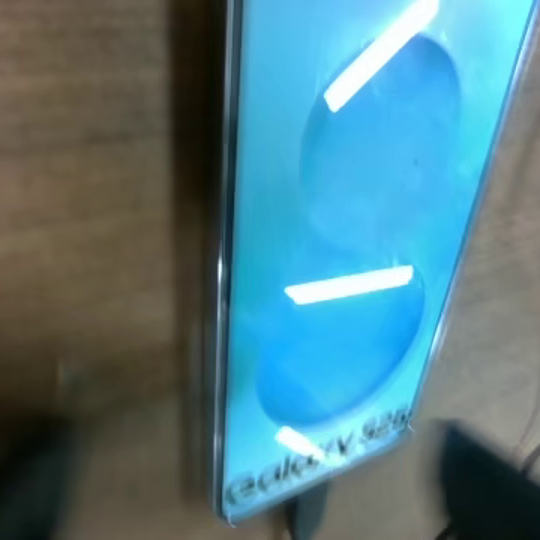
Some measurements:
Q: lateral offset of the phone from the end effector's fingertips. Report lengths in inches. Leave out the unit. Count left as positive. -0.8
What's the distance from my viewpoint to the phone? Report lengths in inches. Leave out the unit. 3.3
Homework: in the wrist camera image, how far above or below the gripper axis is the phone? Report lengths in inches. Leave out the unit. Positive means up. 2.5
